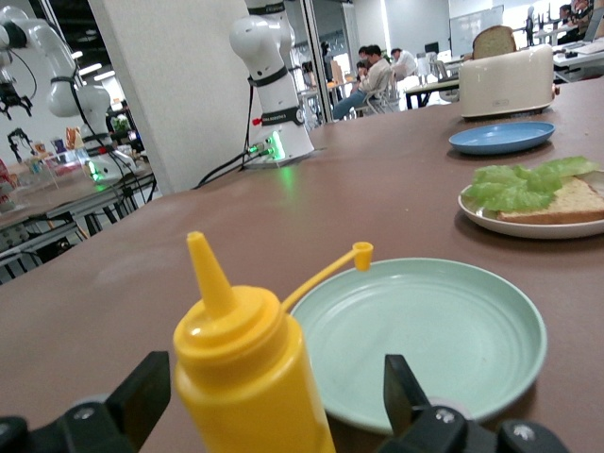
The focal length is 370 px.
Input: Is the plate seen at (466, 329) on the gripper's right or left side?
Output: In this image, the plate seen at (466, 329) sits on the gripper's right.
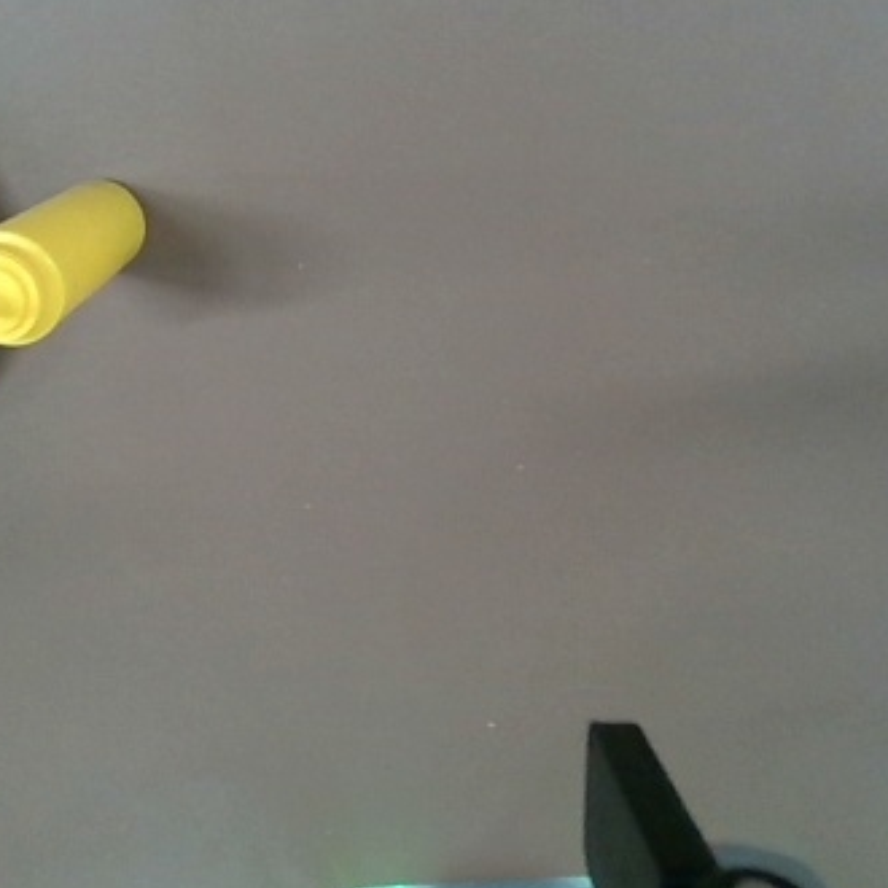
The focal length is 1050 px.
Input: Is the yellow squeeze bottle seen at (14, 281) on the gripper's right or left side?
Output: In this image, the yellow squeeze bottle seen at (14, 281) sits on the gripper's left.
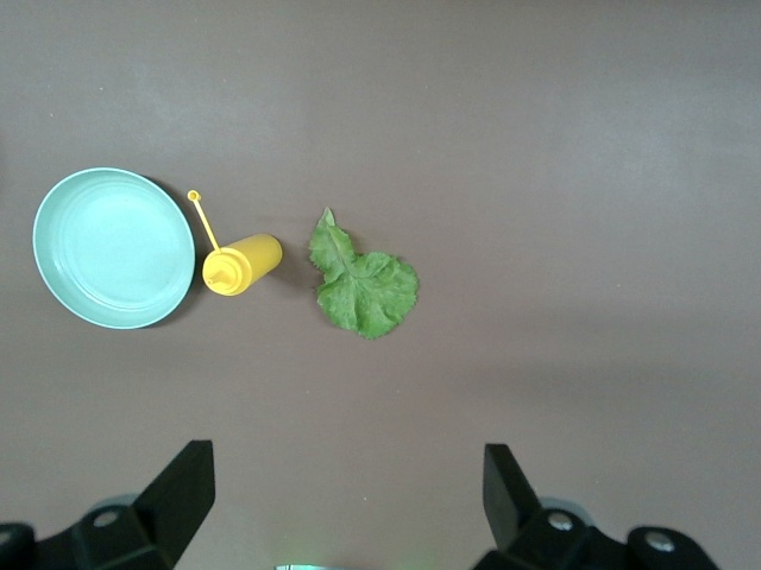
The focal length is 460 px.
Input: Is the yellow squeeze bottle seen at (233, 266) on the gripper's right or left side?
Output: In this image, the yellow squeeze bottle seen at (233, 266) sits on the gripper's left.
